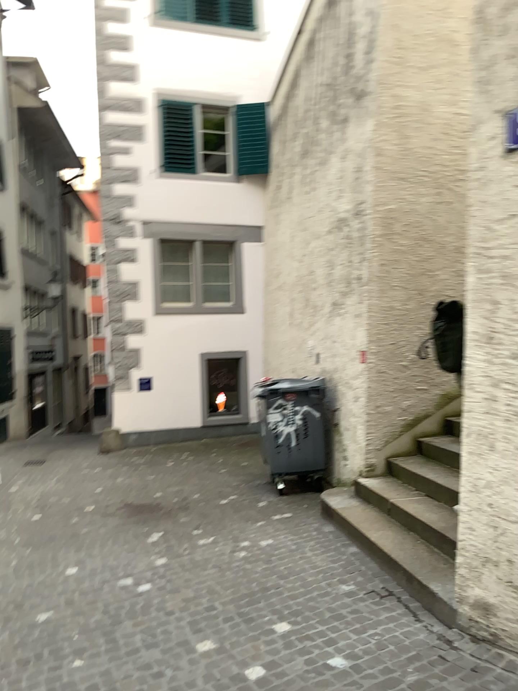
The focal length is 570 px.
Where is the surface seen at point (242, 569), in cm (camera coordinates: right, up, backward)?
(-13, -172, -436)

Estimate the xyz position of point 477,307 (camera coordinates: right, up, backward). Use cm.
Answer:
(118, 19, -312)

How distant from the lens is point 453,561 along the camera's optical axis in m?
3.76

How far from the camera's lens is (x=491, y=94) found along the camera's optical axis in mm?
3104

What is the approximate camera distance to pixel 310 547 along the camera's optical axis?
15.4 ft

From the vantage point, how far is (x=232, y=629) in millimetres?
3477

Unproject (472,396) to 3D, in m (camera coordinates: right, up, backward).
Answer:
(1.17, -0.29, -3.15)

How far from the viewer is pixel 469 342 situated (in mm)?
3143

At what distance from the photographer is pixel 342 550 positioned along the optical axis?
458cm

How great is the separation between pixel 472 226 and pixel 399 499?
263 cm

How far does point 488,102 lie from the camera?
3.11 meters

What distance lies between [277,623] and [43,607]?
1.74 meters

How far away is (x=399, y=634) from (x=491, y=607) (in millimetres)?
552

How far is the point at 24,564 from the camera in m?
4.94

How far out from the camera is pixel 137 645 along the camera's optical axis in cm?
342
